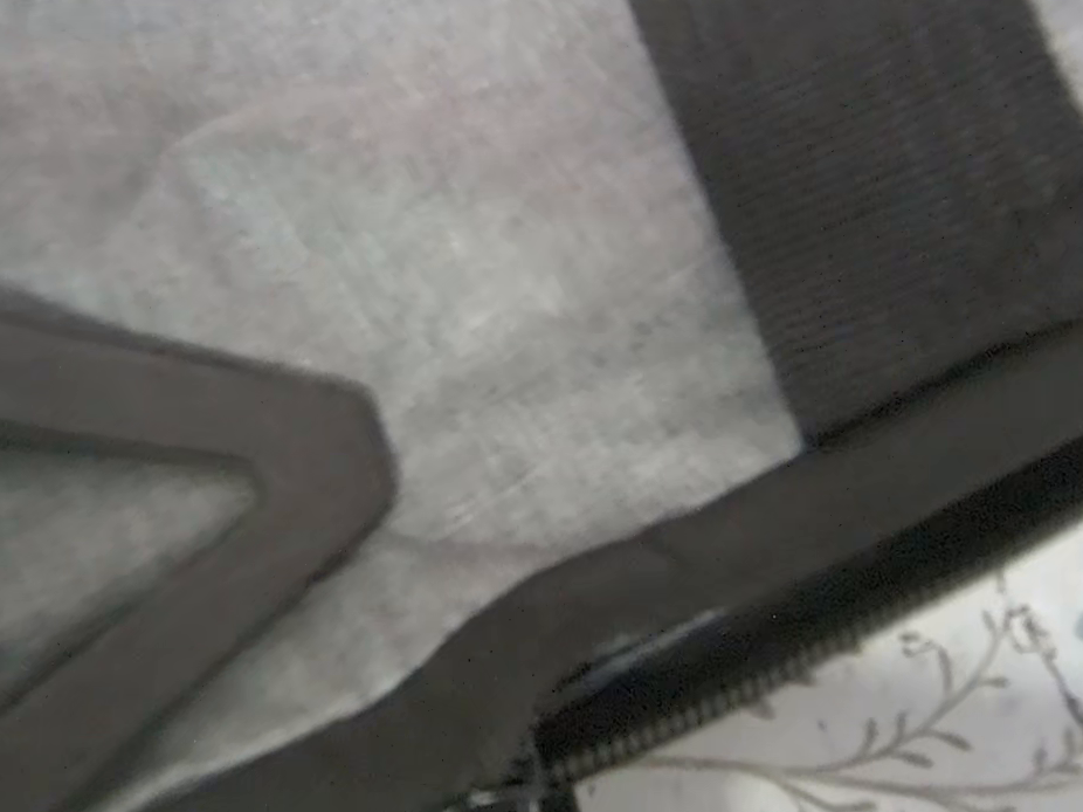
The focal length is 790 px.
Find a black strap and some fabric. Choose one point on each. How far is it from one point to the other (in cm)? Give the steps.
Black strap: pixel (933, 221), depth ≈ 7.9 cm
Fabric: pixel (161, 22), depth ≈ 8.0 cm
Offset in the image plane ≈ 8.1 cm
Depth offset = 8.0 − 7.9 = 0.1 cm
Straight-line distance = √(offset in the image plane² + depth offset²) = √(8.1² + 0.1²) = 8.1 cm
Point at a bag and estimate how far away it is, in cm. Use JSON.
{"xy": [271, 124], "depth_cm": 7.7}
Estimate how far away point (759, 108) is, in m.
0.074
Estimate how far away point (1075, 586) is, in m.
0.101
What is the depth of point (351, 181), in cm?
7.5
